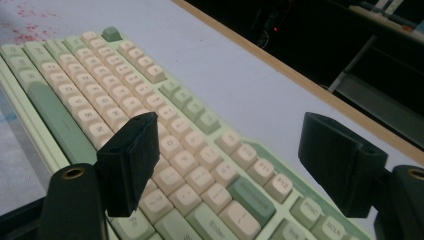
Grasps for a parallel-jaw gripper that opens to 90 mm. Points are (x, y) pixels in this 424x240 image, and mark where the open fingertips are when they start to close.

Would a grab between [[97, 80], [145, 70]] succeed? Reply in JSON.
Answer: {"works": false, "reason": "finger_hits_object"}

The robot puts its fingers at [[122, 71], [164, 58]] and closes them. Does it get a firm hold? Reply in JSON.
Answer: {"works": true}

